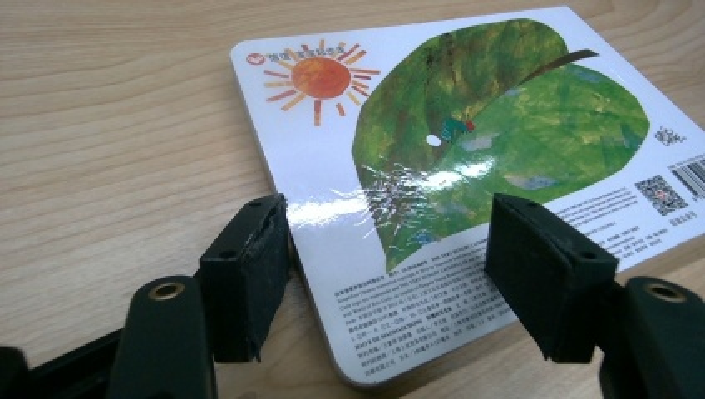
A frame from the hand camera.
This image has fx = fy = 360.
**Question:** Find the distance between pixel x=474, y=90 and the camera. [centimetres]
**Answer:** It's about 14.4 cm away.

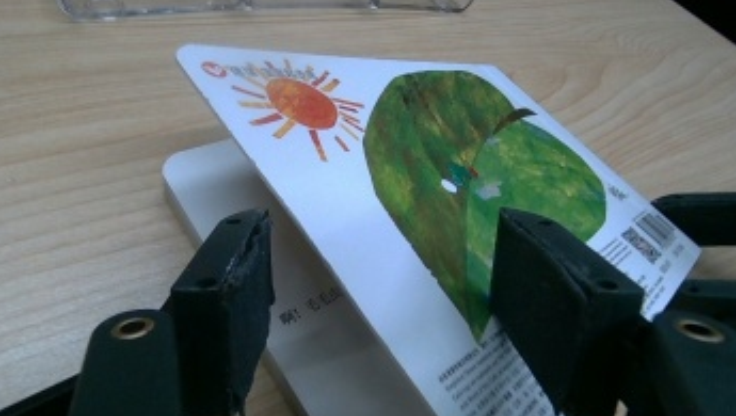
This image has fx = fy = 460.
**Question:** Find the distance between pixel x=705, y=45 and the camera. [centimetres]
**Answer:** It's about 43.7 cm away.

